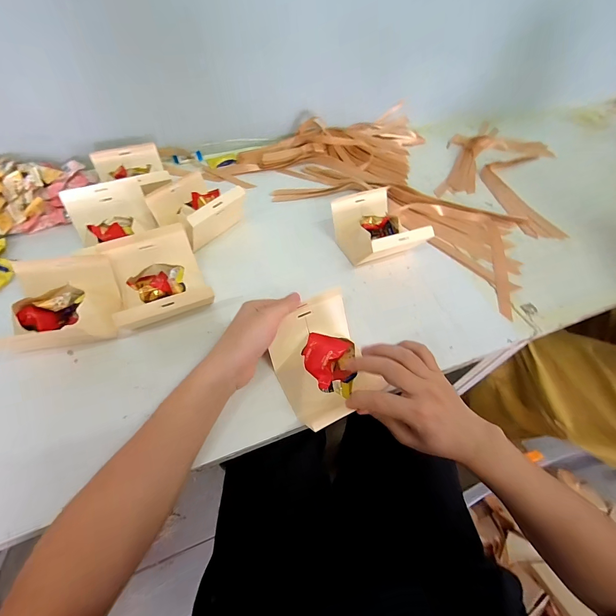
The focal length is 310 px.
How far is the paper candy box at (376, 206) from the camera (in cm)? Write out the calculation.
Endpoints: (344, 254), (432, 227)
Actual size: about 17.2 cm
Apparent size = sqrt((432 - 344)^2 + (254 - 227)^2) = 92 px
Distance from the camera = focal length * actual size / apparent size = 310 * 17.2 / 92 = 58.0 cm
